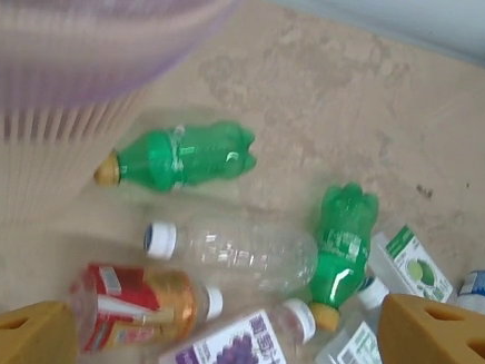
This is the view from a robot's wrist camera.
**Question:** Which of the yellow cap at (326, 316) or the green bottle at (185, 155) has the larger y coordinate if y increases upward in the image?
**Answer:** the green bottle

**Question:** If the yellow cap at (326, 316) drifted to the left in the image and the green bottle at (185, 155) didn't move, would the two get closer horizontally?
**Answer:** yes

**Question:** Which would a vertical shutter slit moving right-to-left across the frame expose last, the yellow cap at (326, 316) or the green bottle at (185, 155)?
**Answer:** the green bottle

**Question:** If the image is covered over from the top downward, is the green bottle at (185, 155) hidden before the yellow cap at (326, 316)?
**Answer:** yes

